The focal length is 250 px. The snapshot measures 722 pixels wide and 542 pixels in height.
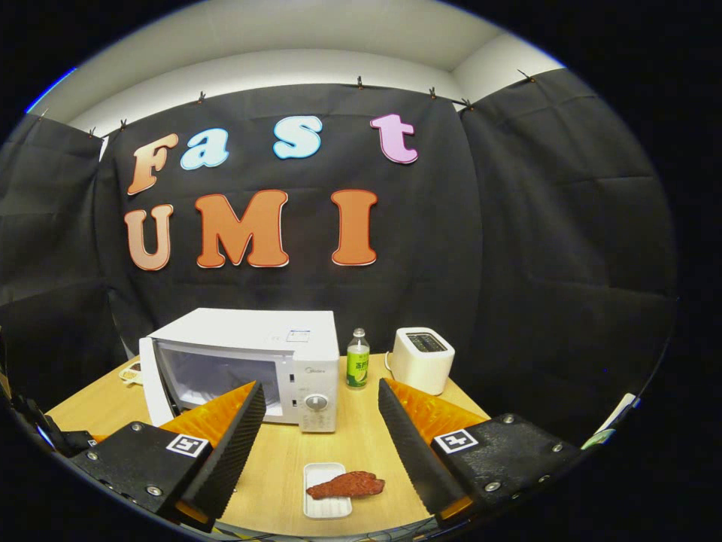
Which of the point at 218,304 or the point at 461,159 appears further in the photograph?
the point at 461,159

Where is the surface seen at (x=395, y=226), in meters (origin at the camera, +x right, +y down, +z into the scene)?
(0.142, -0.199, 0.929)

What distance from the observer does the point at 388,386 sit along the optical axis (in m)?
0.14

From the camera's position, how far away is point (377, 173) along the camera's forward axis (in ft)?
2.89

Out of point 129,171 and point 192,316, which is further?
point 129,171

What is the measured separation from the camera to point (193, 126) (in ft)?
2.25

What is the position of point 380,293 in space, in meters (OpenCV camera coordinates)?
(0.081, 0.102, 0.947)

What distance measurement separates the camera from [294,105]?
768 mm

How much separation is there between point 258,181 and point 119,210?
0.76 m

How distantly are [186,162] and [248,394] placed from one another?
106.2 cm

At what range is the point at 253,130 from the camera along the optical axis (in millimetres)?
750

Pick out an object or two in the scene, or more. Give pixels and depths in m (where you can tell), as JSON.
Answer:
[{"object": "green-labelled bottle", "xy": [357, 367], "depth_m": 0.621}, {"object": "meat", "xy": [346, 484]}, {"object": "microwave", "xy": [286, 350], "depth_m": 0.403}, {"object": "white toaster", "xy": [423, 360], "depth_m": 0.564}, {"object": "door", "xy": [156, 391], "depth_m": 0.263}]

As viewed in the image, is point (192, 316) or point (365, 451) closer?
point (365, 451)

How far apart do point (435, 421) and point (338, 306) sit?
0.83 metres

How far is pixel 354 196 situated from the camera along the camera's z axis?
0.87 m

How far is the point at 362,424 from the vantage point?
0.47m

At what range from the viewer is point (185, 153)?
2.290ft

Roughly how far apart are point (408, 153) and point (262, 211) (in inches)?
26.03
